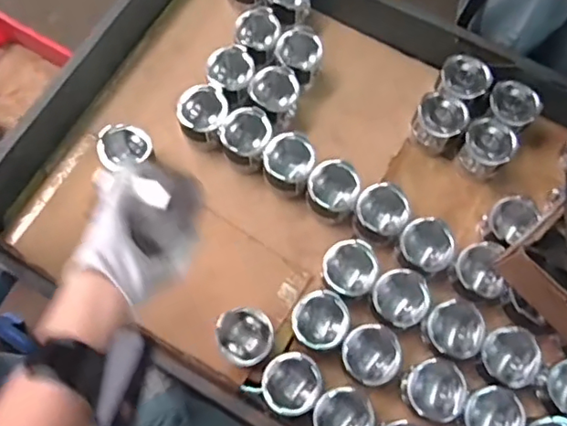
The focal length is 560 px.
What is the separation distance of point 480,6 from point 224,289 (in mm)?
642

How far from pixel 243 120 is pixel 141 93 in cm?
21.6

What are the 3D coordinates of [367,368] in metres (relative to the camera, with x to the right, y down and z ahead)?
(0.125, 0.232, 0.844)

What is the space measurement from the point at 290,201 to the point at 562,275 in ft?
1.36

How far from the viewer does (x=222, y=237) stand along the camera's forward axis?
0.92 metres

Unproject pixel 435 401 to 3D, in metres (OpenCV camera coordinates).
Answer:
(0.219, 0.272, 0.819)

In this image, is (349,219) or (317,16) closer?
(349,219)

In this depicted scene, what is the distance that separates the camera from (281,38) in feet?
3.13

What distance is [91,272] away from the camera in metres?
0.47

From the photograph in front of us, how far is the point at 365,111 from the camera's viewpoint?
1.03 metres

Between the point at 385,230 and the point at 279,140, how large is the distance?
0.735ft

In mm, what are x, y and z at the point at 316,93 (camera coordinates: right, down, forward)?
(59, -214, 1017)

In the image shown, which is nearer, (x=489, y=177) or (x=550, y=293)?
(x=550, y=293)

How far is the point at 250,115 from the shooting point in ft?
3.06

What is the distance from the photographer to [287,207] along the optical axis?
941mm

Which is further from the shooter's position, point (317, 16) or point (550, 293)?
point (317, 16)

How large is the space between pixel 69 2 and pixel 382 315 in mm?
1454

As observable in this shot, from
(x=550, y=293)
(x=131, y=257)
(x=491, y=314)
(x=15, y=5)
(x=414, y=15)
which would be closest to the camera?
(x=131, y=257)

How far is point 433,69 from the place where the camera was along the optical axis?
101.4cm

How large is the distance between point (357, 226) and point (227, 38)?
1.459 feet

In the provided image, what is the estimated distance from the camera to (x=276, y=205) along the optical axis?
948mm

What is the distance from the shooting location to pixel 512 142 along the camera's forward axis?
0.91 metres

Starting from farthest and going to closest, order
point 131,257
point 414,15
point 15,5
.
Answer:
point 15,5 → point 414,15 → point 131,257
